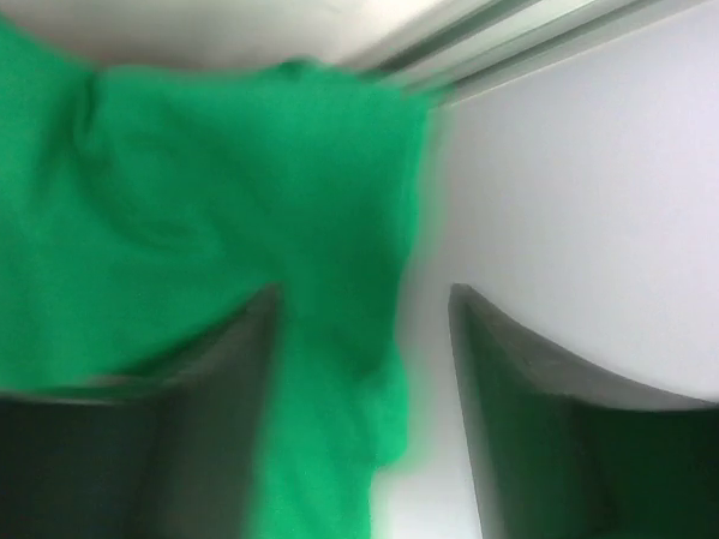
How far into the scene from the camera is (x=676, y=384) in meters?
0.145

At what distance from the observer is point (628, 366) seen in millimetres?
158

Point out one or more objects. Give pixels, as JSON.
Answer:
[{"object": "aluminium rail", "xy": [541, 25]}]

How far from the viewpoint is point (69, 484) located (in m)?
0.046

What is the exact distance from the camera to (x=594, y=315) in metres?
0.168
